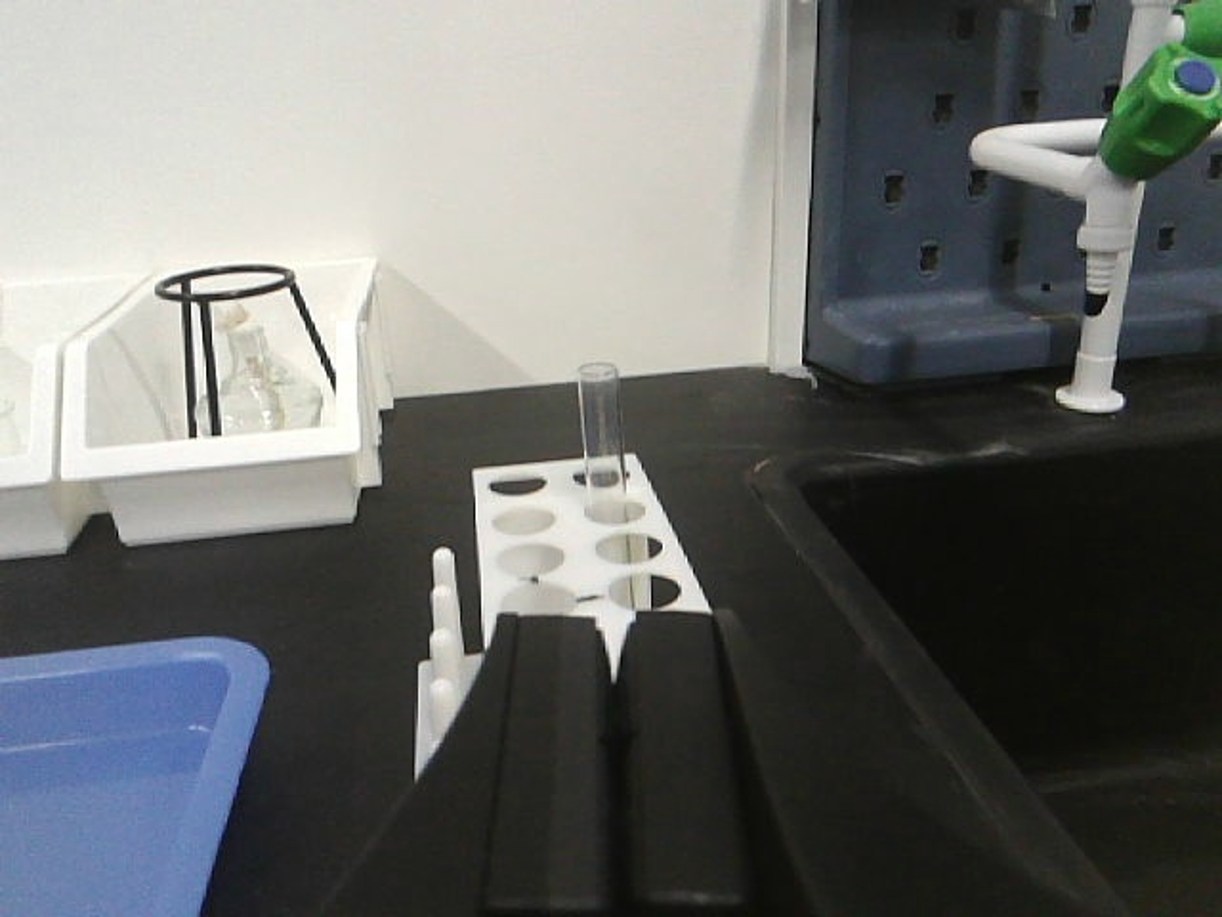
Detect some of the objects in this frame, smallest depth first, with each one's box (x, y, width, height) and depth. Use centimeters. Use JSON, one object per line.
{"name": "white test tube rack", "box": [414, 455, 296, 319], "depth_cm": 33.3}
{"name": "glass test tube", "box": [579, 363, 47, 160], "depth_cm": 33.9}
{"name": "blue plastic tray", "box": [0, 638, 269, 279], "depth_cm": 37.7}
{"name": "white lab faucet", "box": [970, 0, 216, 413], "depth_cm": 50.4}
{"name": "white plastic bin", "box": [0, 275, 139, 283], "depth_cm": 53.0}
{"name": "white plastic bin", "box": [61, 260, 332, 284], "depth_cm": 57.0}
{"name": "glass flask", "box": [195, 325, 91, 111], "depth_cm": 59.5}
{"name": "glass flask", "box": [269, 352, 54, 78], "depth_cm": 62.9}
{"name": "black metal ring stand", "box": [155, 264, 181, 173], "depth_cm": 65.8}
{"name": "black sink", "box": [756, 439, 466, 476], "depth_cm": 67.8}
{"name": "blue pegboard", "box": [804, 0, 418, 384], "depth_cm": 77.2}

